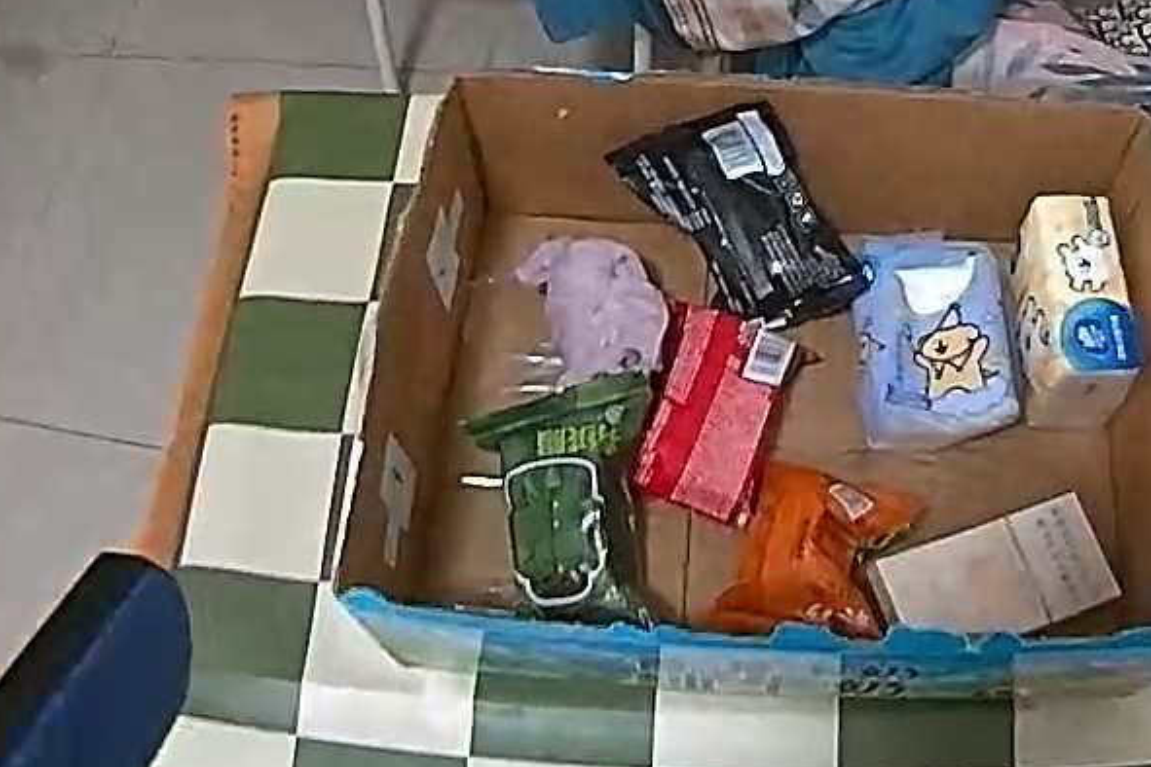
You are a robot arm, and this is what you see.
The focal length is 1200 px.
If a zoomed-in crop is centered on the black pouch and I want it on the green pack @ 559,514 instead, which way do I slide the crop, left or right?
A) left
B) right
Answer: A) left
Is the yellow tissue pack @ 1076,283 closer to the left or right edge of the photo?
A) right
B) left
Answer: A) right
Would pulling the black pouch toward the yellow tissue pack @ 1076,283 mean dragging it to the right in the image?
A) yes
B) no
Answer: A) yes
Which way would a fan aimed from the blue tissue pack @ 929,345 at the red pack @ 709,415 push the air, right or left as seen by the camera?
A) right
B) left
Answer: B) left
